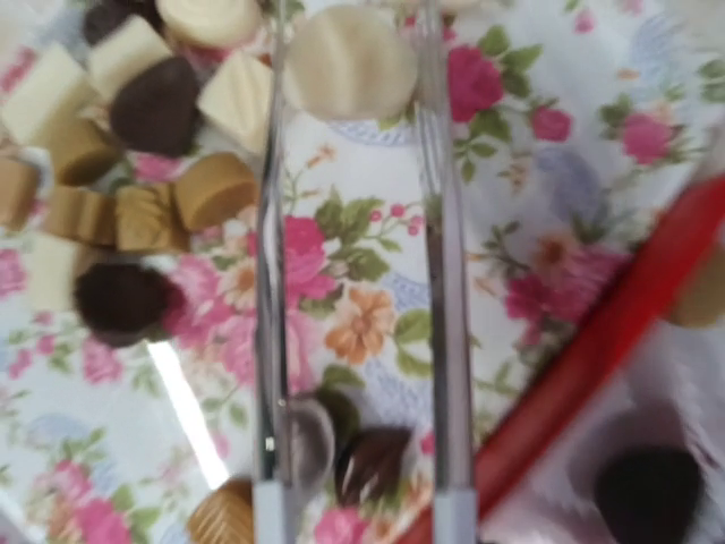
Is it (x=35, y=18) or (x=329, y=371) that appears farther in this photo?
(x=35, y=18)

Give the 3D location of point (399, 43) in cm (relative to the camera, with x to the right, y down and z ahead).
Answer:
(1.0, -5.6, 13.7)

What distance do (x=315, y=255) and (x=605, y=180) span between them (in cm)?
9.5

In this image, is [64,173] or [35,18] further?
[35,18]

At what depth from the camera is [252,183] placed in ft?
0.575

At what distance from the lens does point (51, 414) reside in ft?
0.644

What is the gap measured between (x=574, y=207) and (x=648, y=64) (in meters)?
0.055

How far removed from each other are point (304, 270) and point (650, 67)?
13.2 centimetres

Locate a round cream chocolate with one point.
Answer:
(349, 59)

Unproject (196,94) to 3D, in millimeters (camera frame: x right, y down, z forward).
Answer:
(-51, -57, 177)

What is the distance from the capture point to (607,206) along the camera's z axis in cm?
17.2

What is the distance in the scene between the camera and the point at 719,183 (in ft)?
0.424

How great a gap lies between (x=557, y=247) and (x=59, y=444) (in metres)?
0.188

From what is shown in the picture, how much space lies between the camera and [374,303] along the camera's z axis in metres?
0.181

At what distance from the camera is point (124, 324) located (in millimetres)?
171

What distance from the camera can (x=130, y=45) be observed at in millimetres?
174

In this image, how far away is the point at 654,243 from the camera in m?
0.147

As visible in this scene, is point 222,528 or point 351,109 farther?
point 222,528
